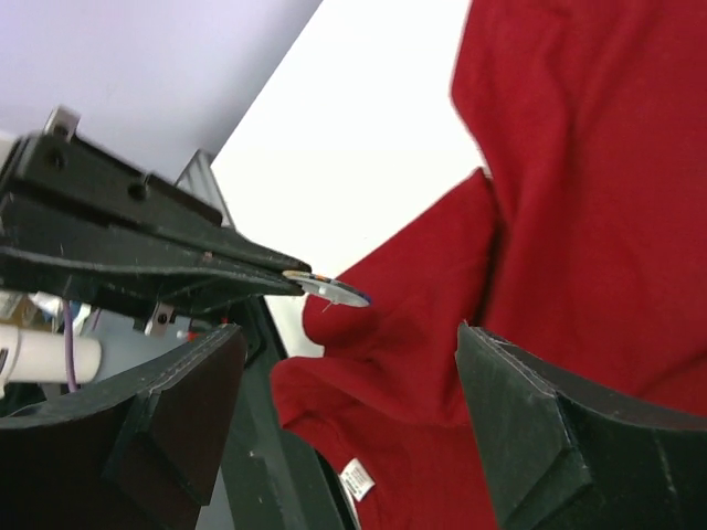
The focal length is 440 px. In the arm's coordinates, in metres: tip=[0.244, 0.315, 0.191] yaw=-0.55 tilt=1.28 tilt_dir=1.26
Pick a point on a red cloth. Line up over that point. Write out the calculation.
Red cloth: at (580, 94)
Going straight down, the gripper lands at: (527, 363)
Error right in the picture ≈ 0.062 m
Error up in the picture ≈ 0.187 m
Picture right, in the arm's axes = (cos(yaw), sin(yaw)) = (cos(-0.55), sin(-0.55)) = (0.853, -0.523)
Picture up, in the arm's axes = (-sin(yaw), cos(yaw)) = (0.523, 0.853)
Move = error right × picture right + error up × picture up = 0.062 × (0.853, -0.523) + 0.187 × (0.523, 0.853) = (0.151, 0.127) m
New position = tip + move = (0.244, 0.315) + (0.151, 0.127) = (0.395, 0.442) m
Distance to move = √(0.151² + 0.127²) = 0.197 m
Lined up already (within 0.02 m)? 0.197 ≥ 0.02, so no
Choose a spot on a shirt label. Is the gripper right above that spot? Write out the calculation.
Shirt label: at (357, 480)
Going straight down, the gripper lands at: (527, 363)
Error right in the picture ≈ -0.143 m
Error up in the picture ≈ -0.083 m
Picture right, in the arm's axes = (cos(yaw), sin(yaw)) = (cos(-0.55), sin(-0.55)) = (0.853, -0.523)
Picture up, in the arm's axes = (-sin(yaw), cos(yaw)) = (0.523, 0.853)
Move = error right × picture right + error up × picture up = -0.143 × (0.853, -0.523) + (-0.083) × (0.523, 0.853) = (-0.165, 0.004) m
New position = tip + move = (0.244, 0.315) + (-0.165, 0.004) = (0.079, 0.319) m
Distance to move = √((-0.165)² + 0.004²) = 0.165 m
Lined up (within 0.02 m)? 0.165 ≥ 0.02, so no
